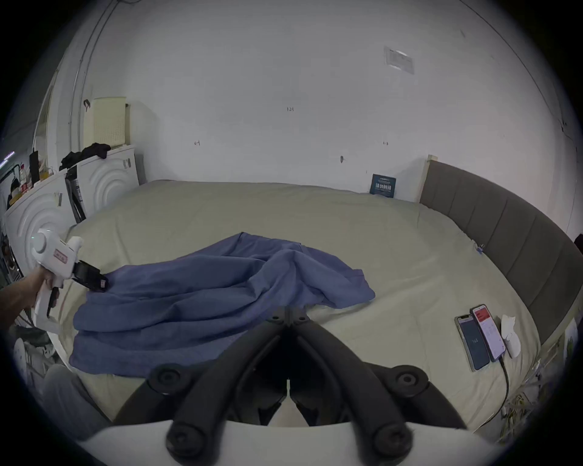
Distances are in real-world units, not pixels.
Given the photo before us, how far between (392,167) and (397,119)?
1.046ft

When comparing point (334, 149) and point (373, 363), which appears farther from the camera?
point (334, 149)

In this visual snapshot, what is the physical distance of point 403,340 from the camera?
22.0 cm

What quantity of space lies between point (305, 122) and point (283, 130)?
0.466 feet

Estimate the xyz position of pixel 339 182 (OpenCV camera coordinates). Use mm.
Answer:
(305, -324, 1030)

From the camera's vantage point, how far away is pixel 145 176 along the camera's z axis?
1108mm

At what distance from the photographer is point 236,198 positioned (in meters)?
0.714

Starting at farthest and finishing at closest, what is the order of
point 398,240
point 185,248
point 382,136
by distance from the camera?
1. point 382,136
2. point 398,240
3. point 185,248

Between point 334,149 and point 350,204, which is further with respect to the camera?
point 334,149

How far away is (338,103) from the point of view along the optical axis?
0.793 meters

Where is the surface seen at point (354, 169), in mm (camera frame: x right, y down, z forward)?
(391, -397, 982)

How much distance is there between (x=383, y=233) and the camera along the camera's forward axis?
52.1 cm

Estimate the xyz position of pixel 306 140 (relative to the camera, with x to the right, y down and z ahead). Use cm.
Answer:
(8.9, -54.8, 92.6)

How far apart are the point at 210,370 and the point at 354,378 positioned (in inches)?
2.04

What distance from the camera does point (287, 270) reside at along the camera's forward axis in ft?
0.929

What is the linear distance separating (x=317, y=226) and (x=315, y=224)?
16 millimetres

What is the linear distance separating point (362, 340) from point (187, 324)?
280 millimetres

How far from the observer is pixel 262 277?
0.271m

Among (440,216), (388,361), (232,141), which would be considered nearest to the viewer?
(388,361)

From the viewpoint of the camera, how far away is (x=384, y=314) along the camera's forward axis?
270mm

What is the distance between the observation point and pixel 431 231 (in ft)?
1.771

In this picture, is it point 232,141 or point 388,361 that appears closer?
point 388,361

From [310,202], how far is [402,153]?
75.4cm
